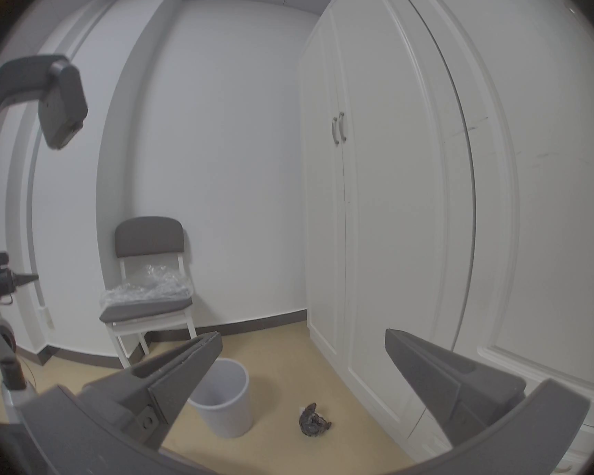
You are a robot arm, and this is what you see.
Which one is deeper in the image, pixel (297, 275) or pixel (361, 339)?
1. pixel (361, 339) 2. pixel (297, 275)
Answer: 2
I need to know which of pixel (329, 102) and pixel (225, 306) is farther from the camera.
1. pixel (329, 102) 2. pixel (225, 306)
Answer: 2
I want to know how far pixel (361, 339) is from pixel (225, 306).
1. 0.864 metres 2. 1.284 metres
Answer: 1
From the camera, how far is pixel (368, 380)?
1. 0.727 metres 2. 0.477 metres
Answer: 2
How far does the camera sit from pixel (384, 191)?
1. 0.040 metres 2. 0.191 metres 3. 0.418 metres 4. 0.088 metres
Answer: 3
